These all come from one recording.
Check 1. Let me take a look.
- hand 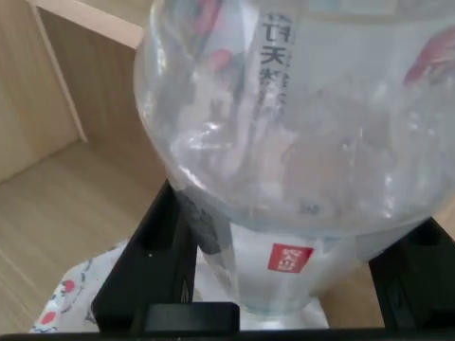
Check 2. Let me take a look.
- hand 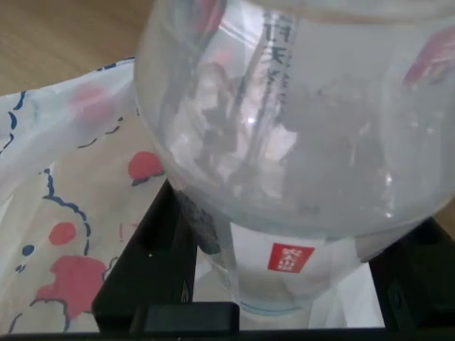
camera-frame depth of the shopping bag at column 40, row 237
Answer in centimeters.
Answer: Estimated at 22 centimetres.
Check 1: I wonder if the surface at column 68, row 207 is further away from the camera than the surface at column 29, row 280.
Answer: yes
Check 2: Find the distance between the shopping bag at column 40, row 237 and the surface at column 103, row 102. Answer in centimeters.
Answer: Around 10 centimetres.
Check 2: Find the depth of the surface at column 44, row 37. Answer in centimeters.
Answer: About 33 centimetres.
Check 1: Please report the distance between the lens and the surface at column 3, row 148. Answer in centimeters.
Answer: Roughly 47 centimetres from the viewpoint.
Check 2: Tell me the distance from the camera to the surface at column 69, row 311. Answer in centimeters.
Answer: 20 centimetres.
